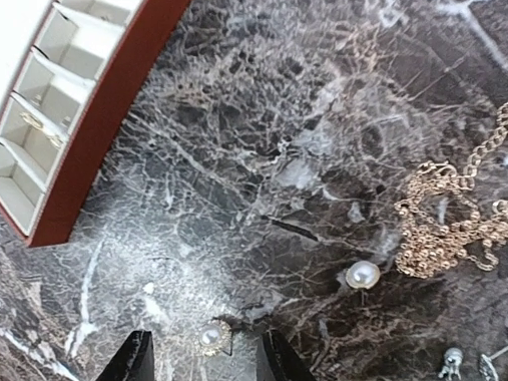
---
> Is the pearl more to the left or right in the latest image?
Right
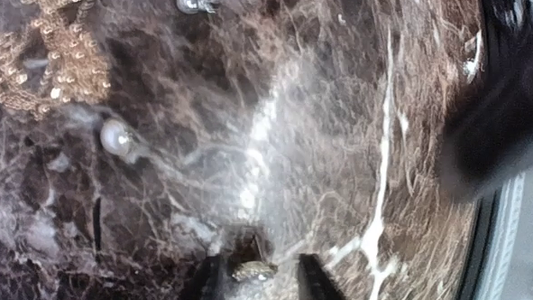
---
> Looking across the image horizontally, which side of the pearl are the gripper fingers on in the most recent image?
Right
